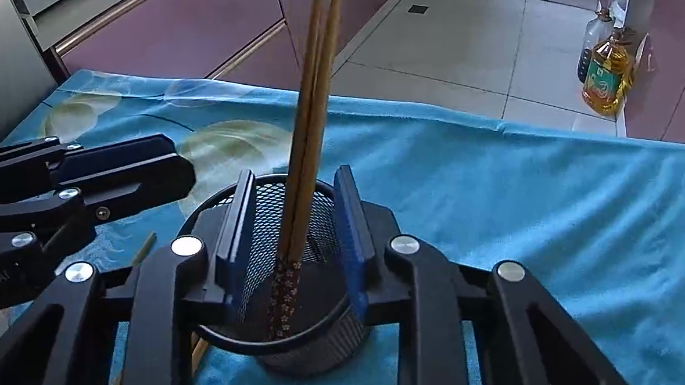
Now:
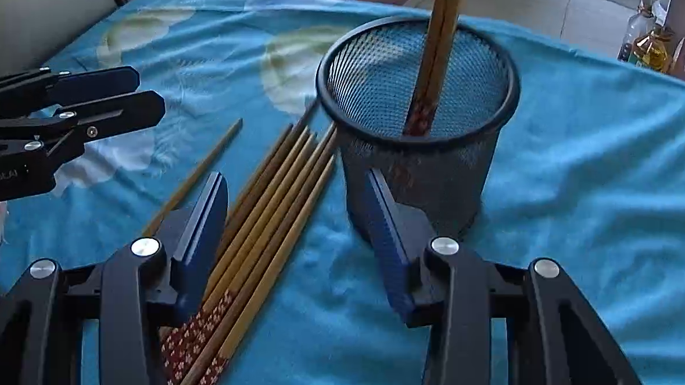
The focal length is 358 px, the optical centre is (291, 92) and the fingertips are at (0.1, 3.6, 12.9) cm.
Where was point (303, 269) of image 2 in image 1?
[207, 384]
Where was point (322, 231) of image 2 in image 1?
[221, 352]
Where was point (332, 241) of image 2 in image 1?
[229, 362]
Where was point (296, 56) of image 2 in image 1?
[206, 159]
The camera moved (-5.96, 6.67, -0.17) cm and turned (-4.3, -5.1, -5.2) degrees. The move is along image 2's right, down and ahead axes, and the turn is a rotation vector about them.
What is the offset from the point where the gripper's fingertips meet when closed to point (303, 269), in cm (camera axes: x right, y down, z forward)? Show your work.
Match in image 1: (207, 384)
Lens distortion: too large to triangulate
Depth by eye ≈ 18.4 cm
Right of the camera ≈ 0.6 cm
Down from the camera ≈ 10.0 cm
Offset = (right, down, depth) − fingertips = (0.6, 10.0, 18.4) − (0.1, 3.6, 12.9) = (0.5, 6.4, 5.5) cm
Between the fingers? no
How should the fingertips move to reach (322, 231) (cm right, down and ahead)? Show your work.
Match in image 1: (221, 352)
Lens distortion: too large to triangulate
Depth by eye ≈ 20.1 cm
Right of the camera ≈ 1.8 cm
Down from the camera ≈ 8.3 cm
Offset = (right, down, depth) − fingertips = (1.8, 8.3, 20.1) − (0.1, 3.6, 12.9) = (1.7, 4.7, 7.2) cm
Between the fingers? no
